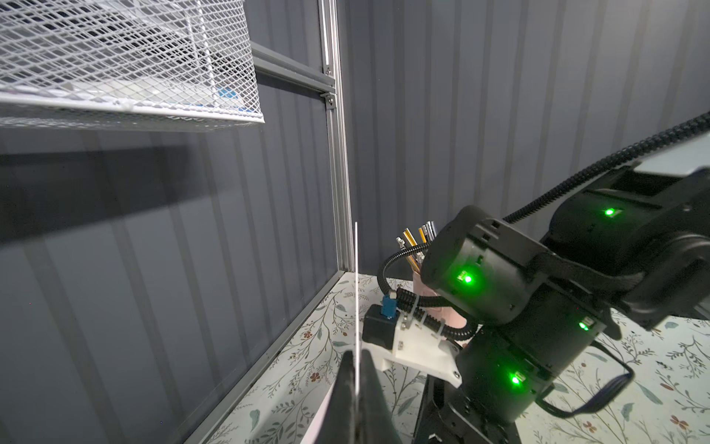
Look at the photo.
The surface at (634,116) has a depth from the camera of 443 mm.
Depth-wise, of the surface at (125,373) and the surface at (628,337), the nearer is the surface at (125,373).
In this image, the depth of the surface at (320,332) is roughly 473 mm.
